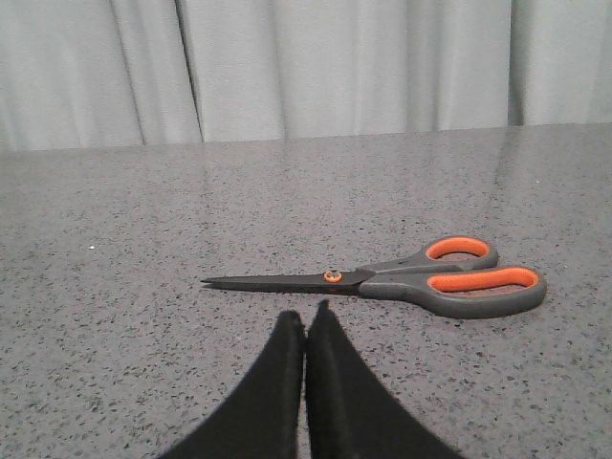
Query: What is the remaining forward travel for the fingers to reach the scissors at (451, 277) (mm)? Digits only.
Result: 150
Query: Need the left-right offset of the scissors wrt the fingertips. Answer in mm. Digits only. Count right as positive.
Result: 89
